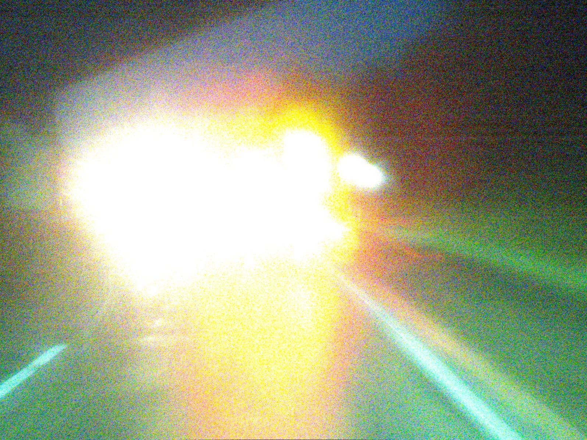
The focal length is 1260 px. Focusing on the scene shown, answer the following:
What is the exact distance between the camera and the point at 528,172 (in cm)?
3591

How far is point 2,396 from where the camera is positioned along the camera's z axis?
30.3 ft

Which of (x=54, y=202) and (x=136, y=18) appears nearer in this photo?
(x=136, y=18)

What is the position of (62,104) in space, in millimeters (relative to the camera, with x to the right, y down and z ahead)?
(-8023, -3990, 43525)

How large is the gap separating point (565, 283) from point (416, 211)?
3603 centimetres

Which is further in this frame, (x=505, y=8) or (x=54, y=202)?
(x=54, y=202)

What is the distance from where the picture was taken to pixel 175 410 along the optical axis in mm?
8743

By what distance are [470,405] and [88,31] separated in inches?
919

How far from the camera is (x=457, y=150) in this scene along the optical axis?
181 feet

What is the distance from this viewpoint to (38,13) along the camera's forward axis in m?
30.4

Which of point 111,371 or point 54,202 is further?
point 54,202

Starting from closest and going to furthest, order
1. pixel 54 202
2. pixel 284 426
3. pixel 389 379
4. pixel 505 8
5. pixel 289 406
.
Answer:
1. pixel 284 426
2. pixel 289 406
3. pixel 389 379
4. pixel 505 8
5. pixel 54 202

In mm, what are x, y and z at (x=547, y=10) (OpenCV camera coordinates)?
(6882, -5638, 34075)

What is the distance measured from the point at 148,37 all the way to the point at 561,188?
11.0m

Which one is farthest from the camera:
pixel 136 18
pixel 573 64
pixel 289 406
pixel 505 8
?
pixel 505 8

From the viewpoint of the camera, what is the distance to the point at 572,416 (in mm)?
7835

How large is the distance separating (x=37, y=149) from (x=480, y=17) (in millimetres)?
15781

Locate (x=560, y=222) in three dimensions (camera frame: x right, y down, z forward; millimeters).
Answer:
(6401, 44, 30170)

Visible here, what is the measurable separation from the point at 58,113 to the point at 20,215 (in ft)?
12.3

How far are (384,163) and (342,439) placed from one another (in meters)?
47.8

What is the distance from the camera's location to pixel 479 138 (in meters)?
47.5

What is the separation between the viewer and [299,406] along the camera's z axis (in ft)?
29.7

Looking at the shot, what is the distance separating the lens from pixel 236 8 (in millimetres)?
28585
